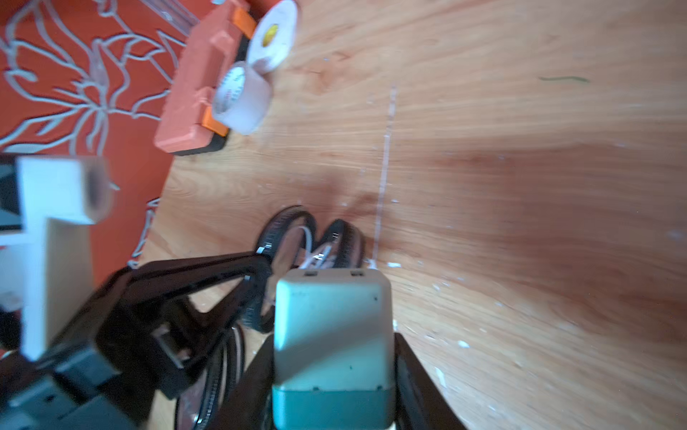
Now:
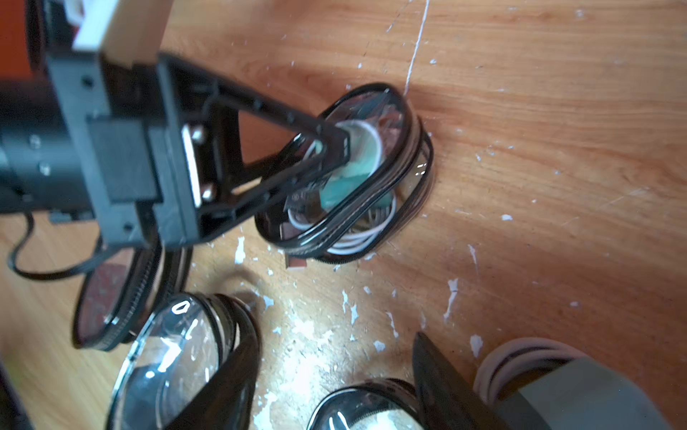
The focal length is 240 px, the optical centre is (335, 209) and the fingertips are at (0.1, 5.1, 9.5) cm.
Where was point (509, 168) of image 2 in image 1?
[461, 299]
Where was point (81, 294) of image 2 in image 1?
[176, 410]
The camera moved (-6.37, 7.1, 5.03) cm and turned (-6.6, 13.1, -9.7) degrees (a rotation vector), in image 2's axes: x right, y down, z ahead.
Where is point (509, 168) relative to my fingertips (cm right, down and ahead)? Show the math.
Same point in image 1: (461, 299)
Lens distortion: small
Without the rotation = (461, 299) rotated by (6.6, -13.1, 9.7) degrees = (382, 276)
Parallax in x = 382 - 509 = -127 px
Pixels from centre = 382 - 335 = 47 px
Depth = (focal length * move right - pixels from centre * move ahead) / parallax = (240 * (-6.37) - 47 * 5.03) / (-127) = (-1528.8 - 236.41) / (-127) = -1765.21 / (-127) = 13.9 cm
Right of the camera ≈ 10.1 cm
Down from the camera ≈ -2.2 cm
From the fingertips = (right, down, depth) - fingertips = (10.1, -2.2, 13.9) - (0.1, 5.1, 9.5) = (10.0, -7.3, 4.4) cm
Would closing now pinch that exact spot? no
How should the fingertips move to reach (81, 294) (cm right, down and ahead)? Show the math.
Same point in image 1: (176, 410)
Lens distortion: small, but non-square pixels can throw off triangulation
Estimated depth ≈ 19.3 cm
Right of the camera ≈ -20.5 cm
Down from the camera ≈ 6.4 cm
From the fingertips = (right, down, depth) - fingertips = (-20.5, 6.4, 19.3) - (0.1, 5.1, 9.5) = (-20.6, 1.3, 9.8) cm
Would closing now pinch that exact spot? no
